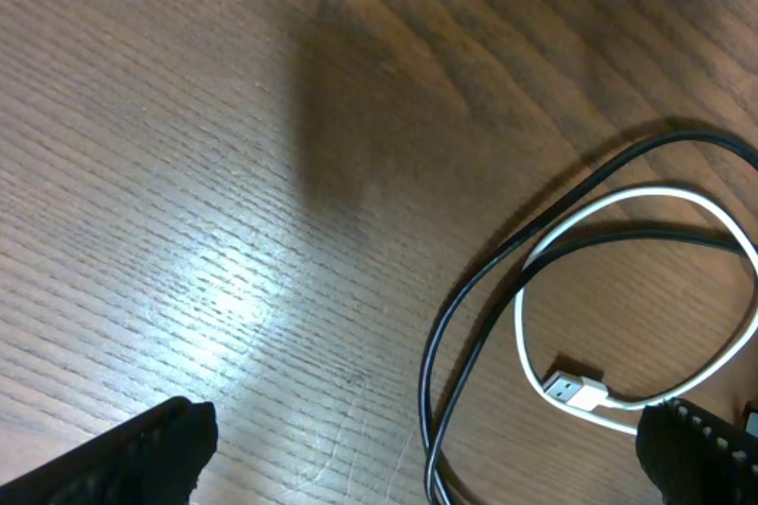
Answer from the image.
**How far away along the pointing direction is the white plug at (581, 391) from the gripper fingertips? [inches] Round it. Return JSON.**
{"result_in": 3}

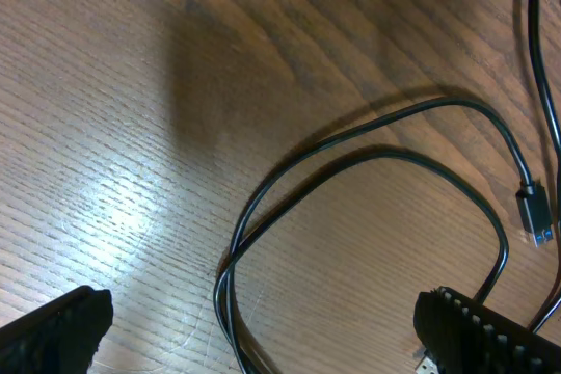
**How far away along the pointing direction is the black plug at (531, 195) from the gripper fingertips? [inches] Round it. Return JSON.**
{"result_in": 4}

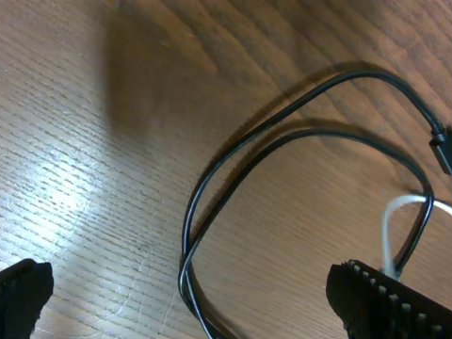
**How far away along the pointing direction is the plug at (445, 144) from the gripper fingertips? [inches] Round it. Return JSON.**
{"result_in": 4}

